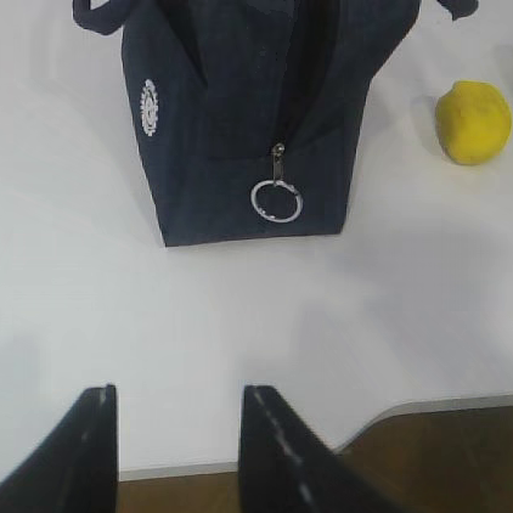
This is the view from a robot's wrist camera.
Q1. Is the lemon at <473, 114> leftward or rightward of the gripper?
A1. Right.

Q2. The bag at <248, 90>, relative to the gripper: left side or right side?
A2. Right.

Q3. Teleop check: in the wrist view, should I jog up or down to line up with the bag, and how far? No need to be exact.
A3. Up 0.05 meters.

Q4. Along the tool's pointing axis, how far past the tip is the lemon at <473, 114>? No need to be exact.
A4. 0.34 meters.

